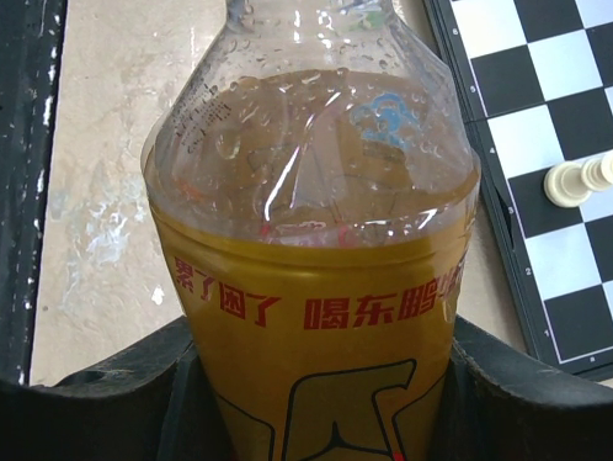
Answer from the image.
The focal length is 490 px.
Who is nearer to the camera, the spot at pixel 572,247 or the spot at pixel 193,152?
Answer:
the spot at pixel 193,152
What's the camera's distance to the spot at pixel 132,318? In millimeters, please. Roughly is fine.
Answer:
288 mm
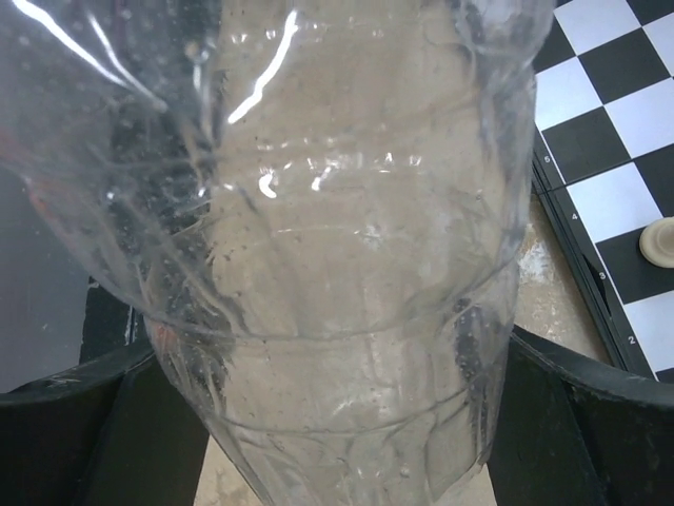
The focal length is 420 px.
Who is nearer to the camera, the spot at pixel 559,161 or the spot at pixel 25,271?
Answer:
the spot at pixel 559,161
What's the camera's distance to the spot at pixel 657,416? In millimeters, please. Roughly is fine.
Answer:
53 mm
